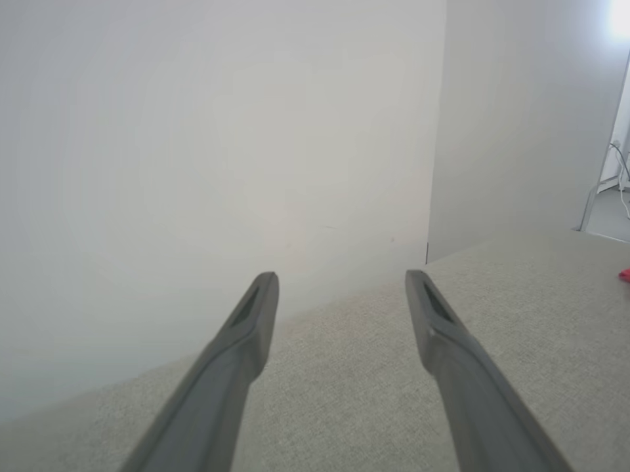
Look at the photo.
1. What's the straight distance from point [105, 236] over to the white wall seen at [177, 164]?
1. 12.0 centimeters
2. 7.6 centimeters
1
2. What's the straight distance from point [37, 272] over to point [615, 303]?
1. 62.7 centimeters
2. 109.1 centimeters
1
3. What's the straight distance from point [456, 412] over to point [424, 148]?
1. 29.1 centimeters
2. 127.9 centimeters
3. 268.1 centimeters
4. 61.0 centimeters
4
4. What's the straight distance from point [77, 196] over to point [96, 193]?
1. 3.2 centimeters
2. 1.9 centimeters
2
